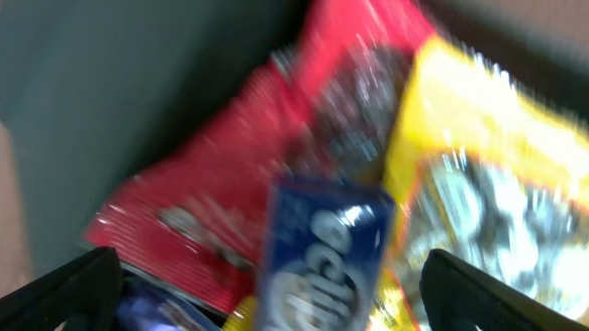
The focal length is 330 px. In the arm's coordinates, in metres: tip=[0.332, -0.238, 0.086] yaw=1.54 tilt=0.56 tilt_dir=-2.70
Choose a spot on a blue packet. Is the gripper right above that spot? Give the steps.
Blue packet: pixel (321, 250)
Where the gripper would land: (276, 252)
Error right in the picture ≈ 0.015 m
Error up in the picture ≈ 0.001 m
Picture right, in the arm's axes = (cos(yaw), sin(yaw)) = (cos(1.54), sin(1.54)) = (0.031, 1.000)
Picture up, in the arm's axes = (-sin(yaw), cos(yaw)) = (-1.000, 0.031)
Move = error right × picture right + error up × picture up = 0.015 × (0.031, 1.000) + 0.001 × (-1.000, 0.031) = (-0.001, 0.015) m
Goal = tip + move = (0.332, -0.238) + (-0.001, 0.015) = (0.331, -0.223) m
Distance to move = √((-0.001)² + 0.015²) = 0.015 m
Lined up (within 0.02 m)? 0.015 < 0.02, so yes
